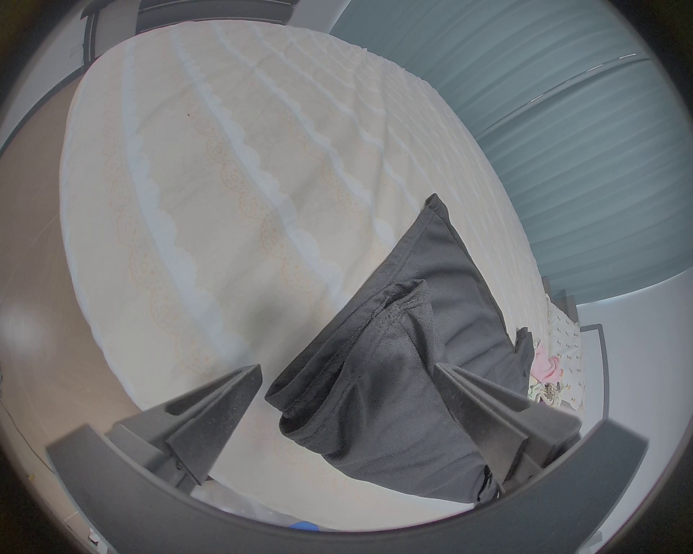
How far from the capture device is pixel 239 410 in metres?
0.07

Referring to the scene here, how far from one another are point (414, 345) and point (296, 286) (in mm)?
108

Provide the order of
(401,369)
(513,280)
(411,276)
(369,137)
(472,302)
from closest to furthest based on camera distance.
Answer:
(401,369)
(411,276)
(369,137)
(472,302)
(513,280)

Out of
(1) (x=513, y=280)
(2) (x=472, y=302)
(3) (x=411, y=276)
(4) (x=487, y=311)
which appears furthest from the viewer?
(1) (x=513, y=280)

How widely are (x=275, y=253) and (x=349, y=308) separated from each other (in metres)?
0.06

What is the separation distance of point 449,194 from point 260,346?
13.35 inches

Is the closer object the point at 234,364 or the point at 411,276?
the point at 234,364

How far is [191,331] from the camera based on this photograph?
8.2 centimetres

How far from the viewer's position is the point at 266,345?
10.1 cm

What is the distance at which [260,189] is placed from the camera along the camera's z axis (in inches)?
4.69

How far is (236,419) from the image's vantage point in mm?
63

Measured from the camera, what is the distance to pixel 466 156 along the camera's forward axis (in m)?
0.46

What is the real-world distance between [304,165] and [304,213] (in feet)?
0.16

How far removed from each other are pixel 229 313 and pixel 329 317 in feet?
0.21

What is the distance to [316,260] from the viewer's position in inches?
5.14

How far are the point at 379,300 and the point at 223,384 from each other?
11.8 cm

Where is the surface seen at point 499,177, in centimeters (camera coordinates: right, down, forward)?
(111.8, -72.5, 101.6)

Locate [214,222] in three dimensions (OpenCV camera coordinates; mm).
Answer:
(-81, -34, 99)

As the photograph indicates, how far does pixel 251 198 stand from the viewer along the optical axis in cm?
11.4

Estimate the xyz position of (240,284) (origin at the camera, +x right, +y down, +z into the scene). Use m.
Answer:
(-0.061, 0.004, 0.102)

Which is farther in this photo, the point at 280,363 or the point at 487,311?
the point at 487,311

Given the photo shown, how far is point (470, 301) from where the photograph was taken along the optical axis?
8.95 inches

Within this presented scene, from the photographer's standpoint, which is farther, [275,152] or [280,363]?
[275,152]
